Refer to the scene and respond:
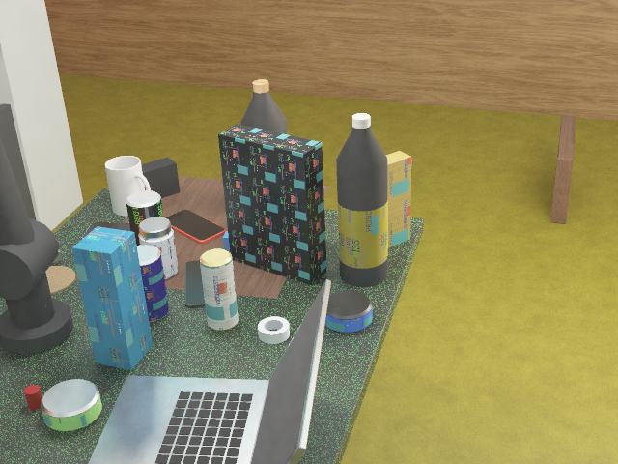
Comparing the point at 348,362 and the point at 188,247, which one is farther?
the point at 188,247

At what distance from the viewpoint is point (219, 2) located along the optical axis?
4.197m

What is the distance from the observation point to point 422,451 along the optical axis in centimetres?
207.8

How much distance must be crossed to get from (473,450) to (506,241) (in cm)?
103.3

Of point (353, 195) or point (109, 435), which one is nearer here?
point (109, 435)

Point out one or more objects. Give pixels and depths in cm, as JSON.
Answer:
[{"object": "bottle", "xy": [362, 207], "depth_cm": 147.6}]

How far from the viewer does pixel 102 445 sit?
1.208 m

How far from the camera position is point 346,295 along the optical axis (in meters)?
1.471

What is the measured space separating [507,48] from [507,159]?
60.7 cm

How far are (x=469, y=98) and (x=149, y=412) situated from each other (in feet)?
9.947

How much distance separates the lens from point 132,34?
14.601 ft

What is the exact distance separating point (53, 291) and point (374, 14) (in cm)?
273.5

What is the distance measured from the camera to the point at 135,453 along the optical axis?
3.905 feet

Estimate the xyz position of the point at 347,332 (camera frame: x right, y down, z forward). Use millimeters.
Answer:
(63, 166, 1428)

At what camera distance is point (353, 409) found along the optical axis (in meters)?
1.270

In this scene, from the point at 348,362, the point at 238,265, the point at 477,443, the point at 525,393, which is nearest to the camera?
the point at 348,362

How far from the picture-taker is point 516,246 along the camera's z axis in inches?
114.19

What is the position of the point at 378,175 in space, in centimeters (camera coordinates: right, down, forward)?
(11.7, -9.5, 145.5)
